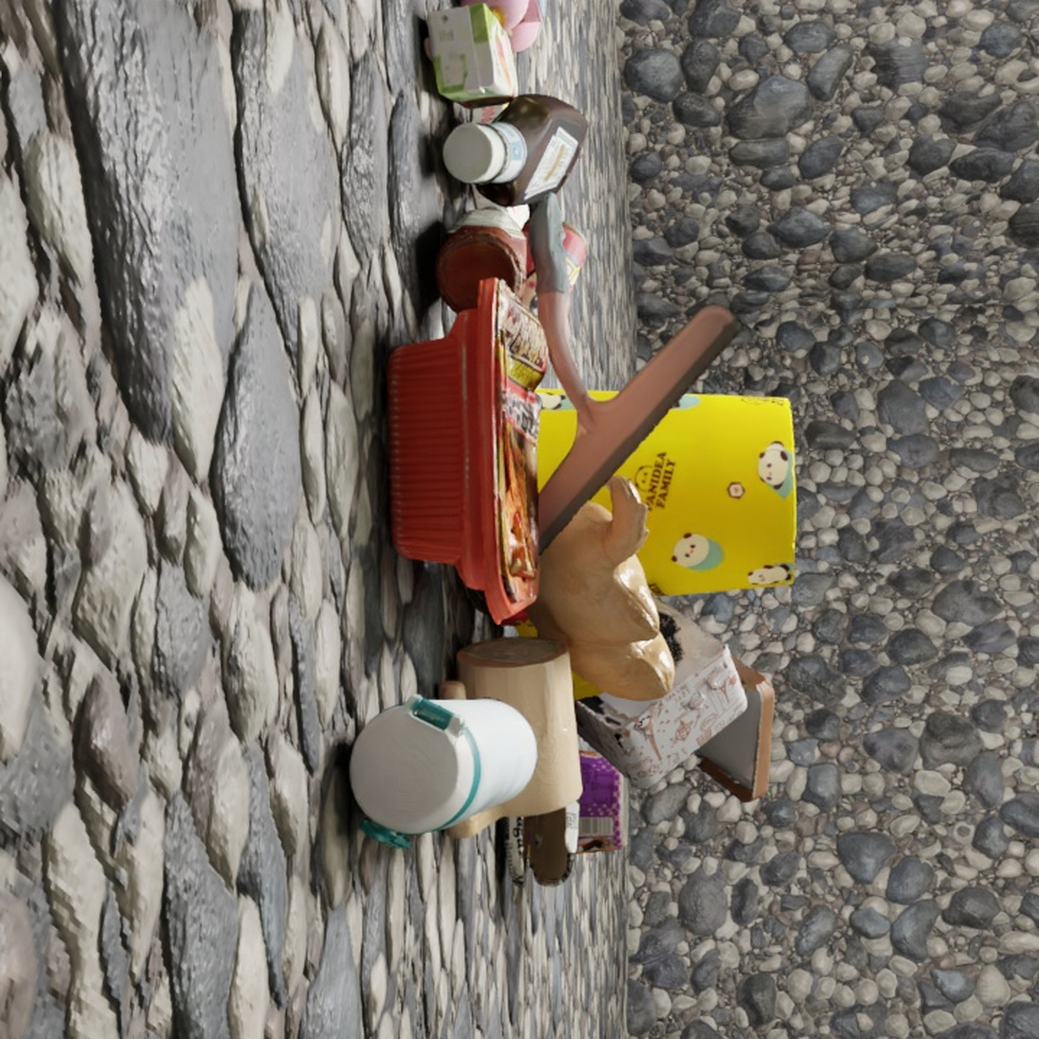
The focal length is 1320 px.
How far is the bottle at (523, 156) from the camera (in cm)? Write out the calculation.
Edge pixels: (441, 147), (582, 147)
Real span ≈ 9.9 cm
Span in the image = 582 - 441 = 141 px
Depth = focal length · real span / span in the image = 1320 · 9.9 / 141 = 92.7 cm
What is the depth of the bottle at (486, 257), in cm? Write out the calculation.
Edge pixels: (474, 209), (474, 306)
Real span ≈ 6.7 cm
Span in the image = 306 - 209 = 97 px
Depth = focal length · real span / span in the image = 1320 · 6.7 / 97 = 91.2 cm
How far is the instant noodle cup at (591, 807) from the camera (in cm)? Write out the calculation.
Edge pixels: (586, 746), (586, 852)
Real span ≈ 9.7 cm
Span in the image = 852 - 746 = 106 px
Depth = focal length · real span / span in the image = 1320 · 9.7 / 106 = 120.8 cm
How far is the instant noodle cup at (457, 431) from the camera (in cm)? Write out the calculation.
Edge pixels: (505, 283), (491, 618)
Real span ≈ 19.5 cm
Span in the image = √((505 - 491)² + (618 - 283)²) = 335 px
Depth = focal length · real span / span in the image = 1320 · 19.5 / 335 = 76.8 cm
